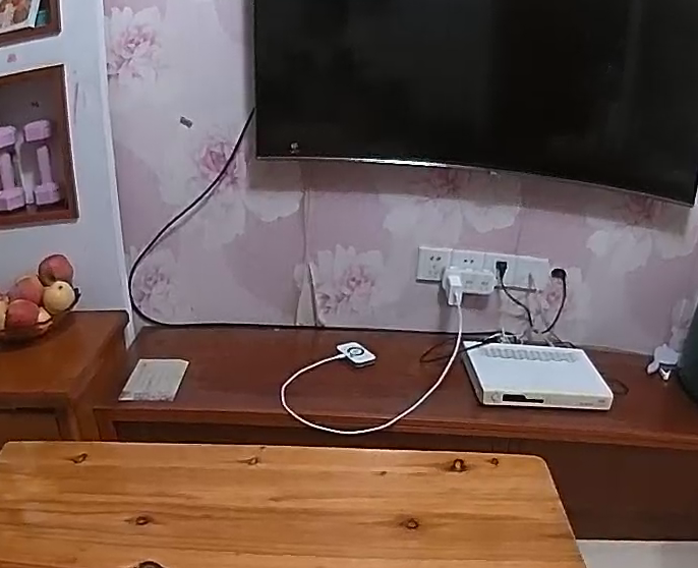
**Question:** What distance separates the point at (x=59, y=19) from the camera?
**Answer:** Around 122.0 centimeters

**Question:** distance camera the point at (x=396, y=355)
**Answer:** Around 150.3 centimeters

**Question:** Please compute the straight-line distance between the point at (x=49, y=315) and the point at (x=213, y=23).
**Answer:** Around 75.3 centimeters

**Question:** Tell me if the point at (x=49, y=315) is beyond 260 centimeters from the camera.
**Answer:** No

